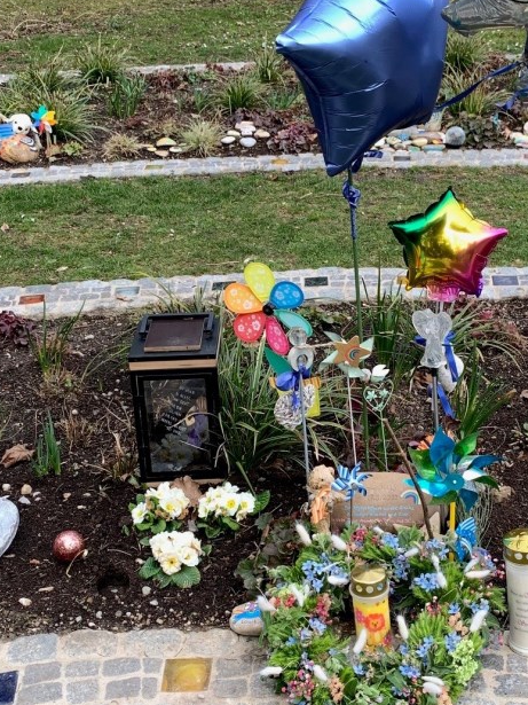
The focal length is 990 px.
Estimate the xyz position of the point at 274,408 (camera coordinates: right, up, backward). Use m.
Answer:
(0.04, -0.20, -3.60)

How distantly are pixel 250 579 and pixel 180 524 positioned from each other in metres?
0.41

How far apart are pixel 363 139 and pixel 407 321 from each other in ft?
5.38

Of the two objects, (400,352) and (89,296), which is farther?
(89,296)

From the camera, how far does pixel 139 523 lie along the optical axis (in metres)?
3.49

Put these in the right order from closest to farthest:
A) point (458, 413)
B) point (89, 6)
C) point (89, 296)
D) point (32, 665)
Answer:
point (32, 665) < point (458, 413) < point (89, 296) < point (89, 6)

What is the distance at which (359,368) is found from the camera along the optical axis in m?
3.08

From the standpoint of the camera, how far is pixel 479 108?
7.71 m

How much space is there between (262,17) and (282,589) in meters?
10.2

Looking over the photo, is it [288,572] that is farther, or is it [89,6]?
[89,6]

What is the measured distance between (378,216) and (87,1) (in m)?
9.52

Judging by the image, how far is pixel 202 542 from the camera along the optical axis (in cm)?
352

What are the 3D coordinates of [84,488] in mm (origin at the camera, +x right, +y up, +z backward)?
(-672, -510, -3811)

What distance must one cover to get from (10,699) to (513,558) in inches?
59.6

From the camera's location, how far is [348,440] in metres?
3.92

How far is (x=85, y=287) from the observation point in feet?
17.8

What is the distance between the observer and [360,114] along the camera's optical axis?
2765 millimetres

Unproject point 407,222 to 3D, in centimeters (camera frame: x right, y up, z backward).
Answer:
(45, 41, -309)

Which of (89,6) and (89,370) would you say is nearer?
(89,370)

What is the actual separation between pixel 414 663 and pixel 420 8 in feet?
6.05

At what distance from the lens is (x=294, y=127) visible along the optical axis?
7817 millimetres

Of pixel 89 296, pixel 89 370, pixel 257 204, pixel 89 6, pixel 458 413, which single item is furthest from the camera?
pixel 89 6

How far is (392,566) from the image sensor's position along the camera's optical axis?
309cm
